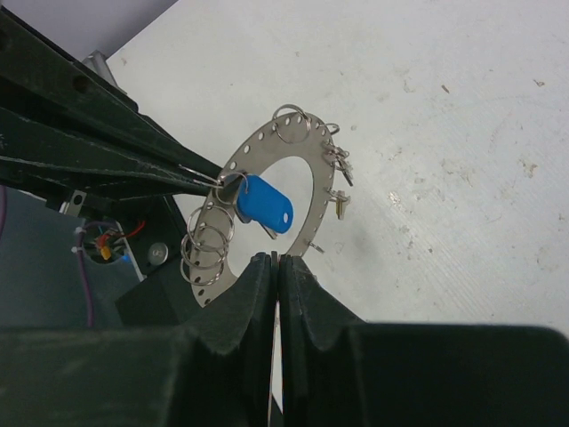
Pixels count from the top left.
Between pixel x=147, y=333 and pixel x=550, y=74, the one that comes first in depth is pixel x=147, y=333.
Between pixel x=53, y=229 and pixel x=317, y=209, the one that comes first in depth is pixel x=317, y=209.
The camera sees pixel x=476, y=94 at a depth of 0.419 m.
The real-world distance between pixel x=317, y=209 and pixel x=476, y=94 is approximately 0.277 m.
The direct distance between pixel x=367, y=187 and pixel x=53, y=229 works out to 0.454 m.
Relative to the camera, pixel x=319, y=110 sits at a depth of 0.476 m.
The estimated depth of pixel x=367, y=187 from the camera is 0.433 m.
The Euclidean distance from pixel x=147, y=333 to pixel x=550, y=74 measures 0.494 m.
